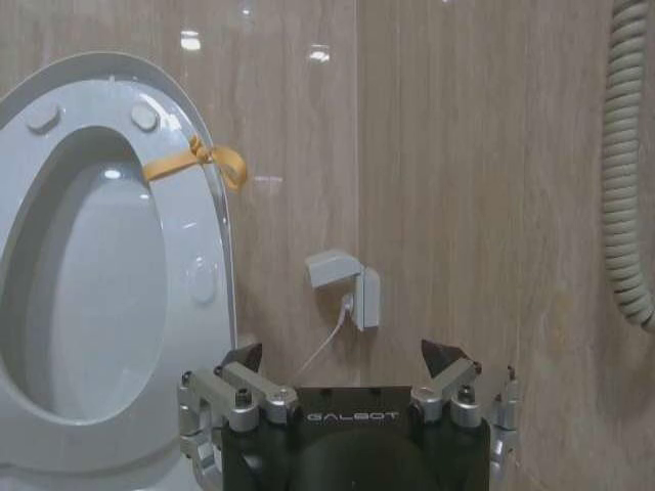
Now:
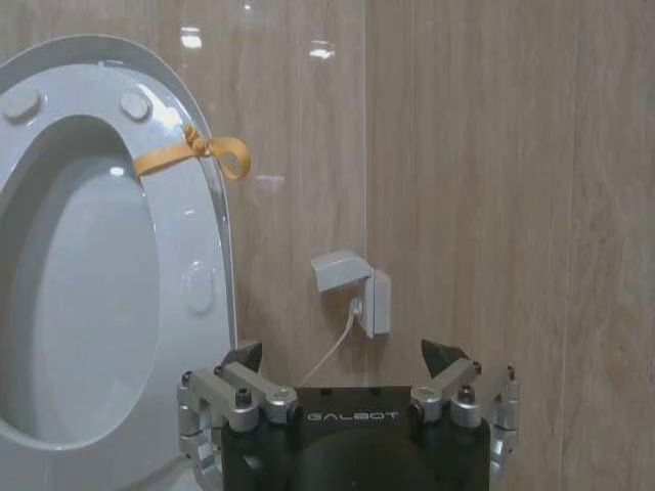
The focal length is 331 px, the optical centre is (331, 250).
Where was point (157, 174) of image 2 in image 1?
[164, 179]
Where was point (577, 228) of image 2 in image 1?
[527, 227]
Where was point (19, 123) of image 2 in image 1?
[41, 133]
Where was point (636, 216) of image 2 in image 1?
[567, 217]
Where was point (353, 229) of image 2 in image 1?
[344, 229]
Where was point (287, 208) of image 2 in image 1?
[282, 208]
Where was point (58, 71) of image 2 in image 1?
[76, 86]
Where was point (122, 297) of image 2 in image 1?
[132, 288]
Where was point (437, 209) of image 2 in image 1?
[418, 210]
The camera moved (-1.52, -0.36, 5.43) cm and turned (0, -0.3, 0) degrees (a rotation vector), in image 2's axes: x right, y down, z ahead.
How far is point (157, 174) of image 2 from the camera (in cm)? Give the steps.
Same point in image 1: (164, 179)
Lens distortion: small, but non-square pixels can throw off triangulation
Depth ≈ 41.8 cm
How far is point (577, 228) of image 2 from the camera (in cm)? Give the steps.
Same point in image 1: (527, 227)
Lens distortion: small
With the camera's turn undone = (527, 227) rotated by (0, 0.3, 0) degrees = (529, 227)
Shift in x = 529 - 577 = -48 px
Pixels from centre = 529 - 331 = 198 px
Depth = (focal length * move right - pixels from centre * move ahead) / shift = (331 * (-1.52) - 198 * 5.43) / (-48) = (-503.12 - 1075.14) / (-48) = -1578.26 / (-48) = 32.9 cm
